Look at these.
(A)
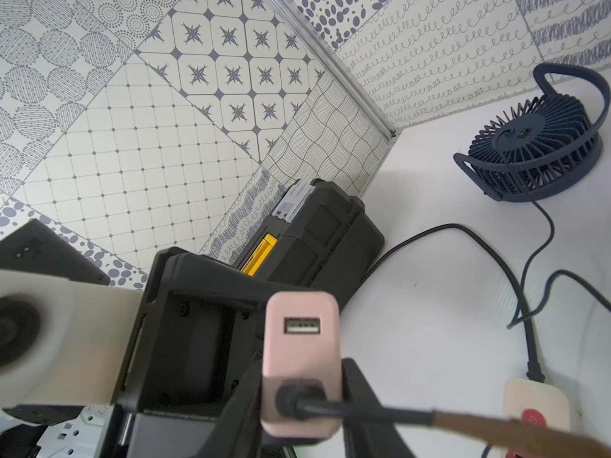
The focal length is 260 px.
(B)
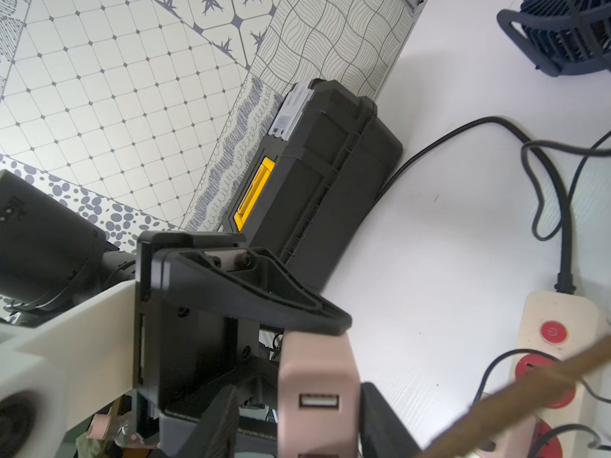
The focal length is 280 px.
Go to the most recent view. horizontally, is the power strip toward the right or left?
right
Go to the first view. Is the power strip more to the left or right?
right
